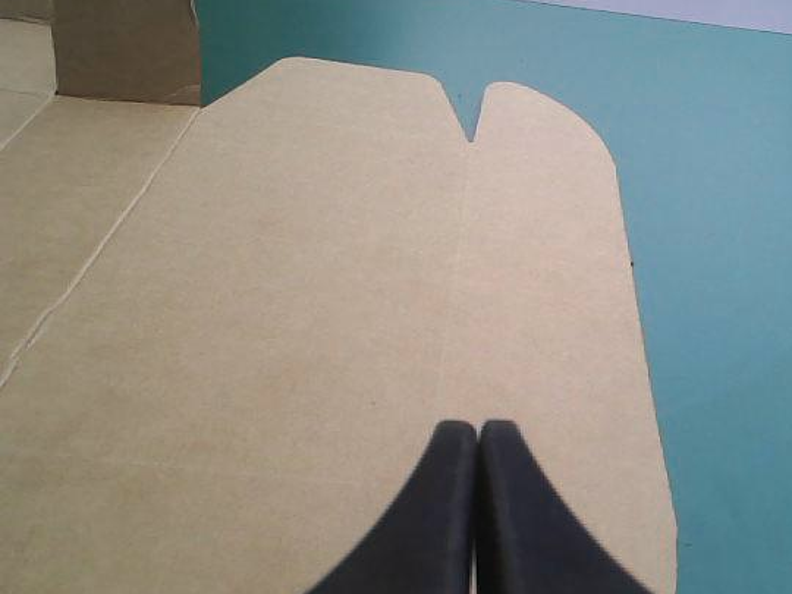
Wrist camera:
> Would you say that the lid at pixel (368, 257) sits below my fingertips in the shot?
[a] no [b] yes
a
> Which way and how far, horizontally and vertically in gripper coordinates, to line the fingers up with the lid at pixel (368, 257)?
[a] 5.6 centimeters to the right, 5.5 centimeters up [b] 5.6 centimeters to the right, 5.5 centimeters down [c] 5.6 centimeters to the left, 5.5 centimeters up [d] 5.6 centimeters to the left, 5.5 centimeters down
d
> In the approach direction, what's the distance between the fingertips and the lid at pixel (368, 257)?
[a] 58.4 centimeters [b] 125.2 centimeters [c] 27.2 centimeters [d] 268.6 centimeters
c
